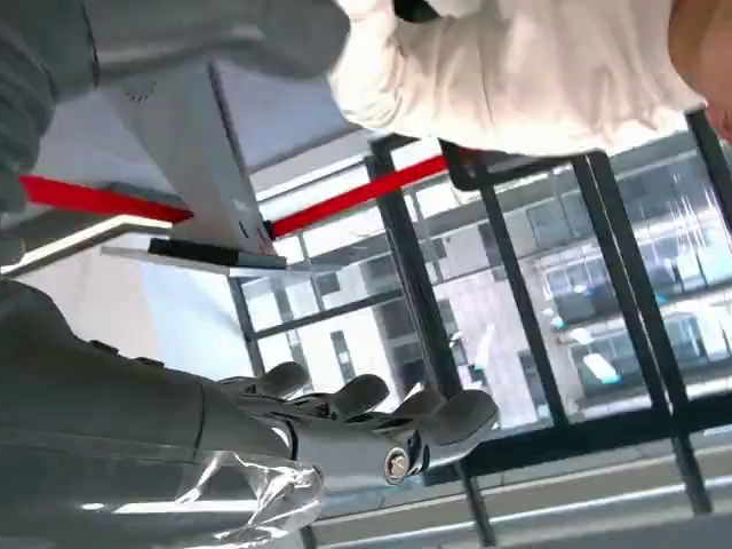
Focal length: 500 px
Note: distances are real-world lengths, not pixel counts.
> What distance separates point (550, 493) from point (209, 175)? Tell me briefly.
The distance separating point (550, 493) and point (209, 175) is roughly 2.810 meters.
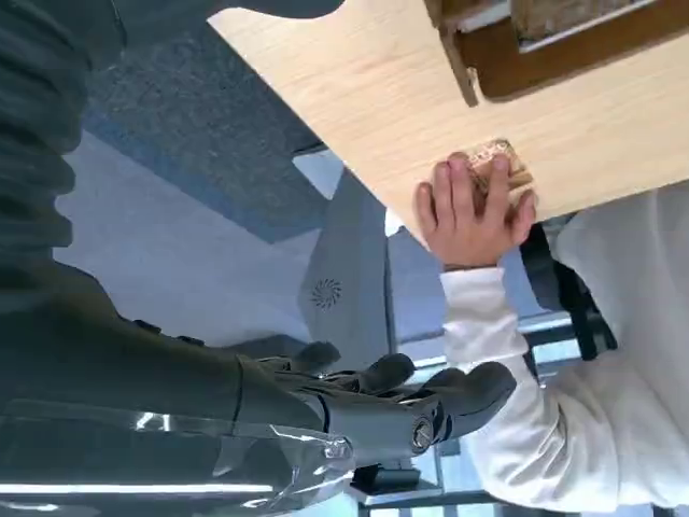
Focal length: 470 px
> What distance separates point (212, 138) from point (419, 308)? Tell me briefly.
The distance separating point (212, 138) and point (419, 308) is roughly 1.670 meters.
